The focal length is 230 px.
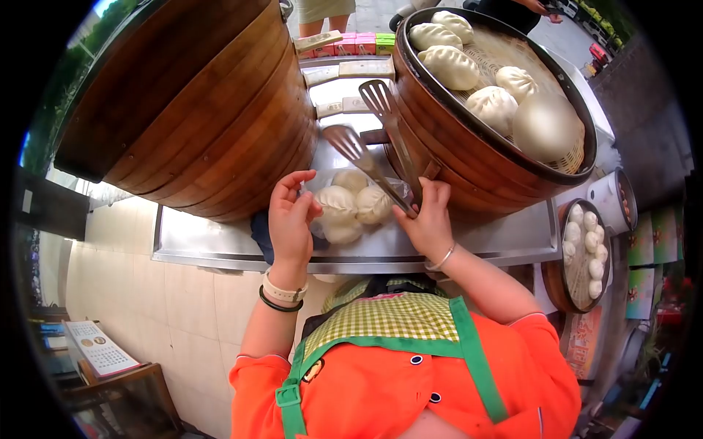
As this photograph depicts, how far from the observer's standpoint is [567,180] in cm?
20.3

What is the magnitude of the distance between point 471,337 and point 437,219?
18.1cm

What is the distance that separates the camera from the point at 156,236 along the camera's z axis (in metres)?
0.474

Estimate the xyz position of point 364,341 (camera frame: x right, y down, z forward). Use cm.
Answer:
(0.5, 11.1, 19.8)

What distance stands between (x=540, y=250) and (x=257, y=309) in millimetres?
674

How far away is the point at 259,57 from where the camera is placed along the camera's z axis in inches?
7.64

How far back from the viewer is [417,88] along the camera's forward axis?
0.791 ft

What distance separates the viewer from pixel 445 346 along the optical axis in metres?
0.184

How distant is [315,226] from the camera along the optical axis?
0.407 meters

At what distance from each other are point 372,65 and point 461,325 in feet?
1.226

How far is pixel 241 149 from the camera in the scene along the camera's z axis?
0.882 feet

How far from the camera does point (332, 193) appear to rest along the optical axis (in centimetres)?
39.7

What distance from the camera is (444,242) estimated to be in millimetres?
322

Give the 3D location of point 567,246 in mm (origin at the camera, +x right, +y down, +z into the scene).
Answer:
(682, 64, 491)

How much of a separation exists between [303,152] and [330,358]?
0.387 meters

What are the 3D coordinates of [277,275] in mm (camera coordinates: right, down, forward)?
(-106, 64, 275)
